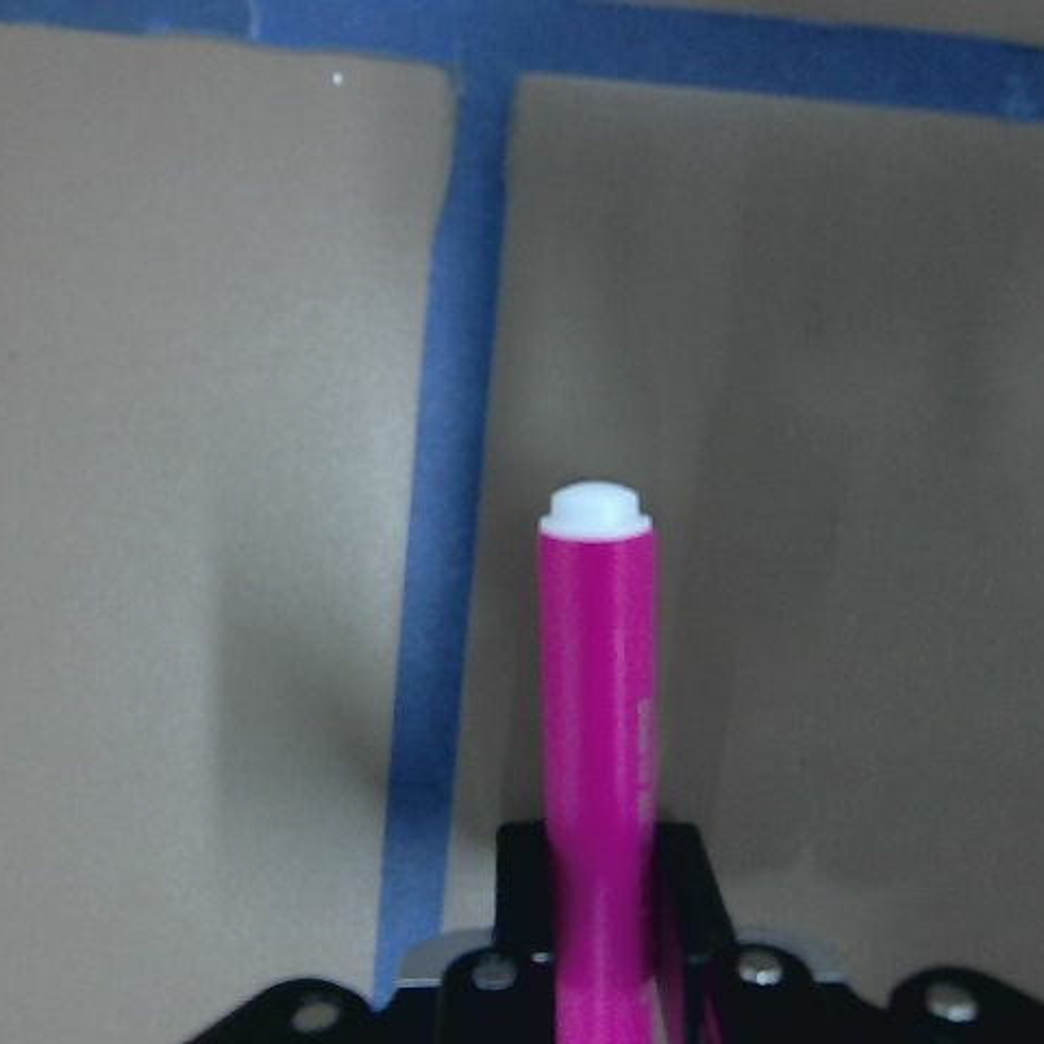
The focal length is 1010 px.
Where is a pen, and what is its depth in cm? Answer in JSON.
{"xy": [592, 533], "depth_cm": 13.7}
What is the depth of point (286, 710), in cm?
16.4
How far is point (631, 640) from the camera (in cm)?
14.1
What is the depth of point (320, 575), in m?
0.160
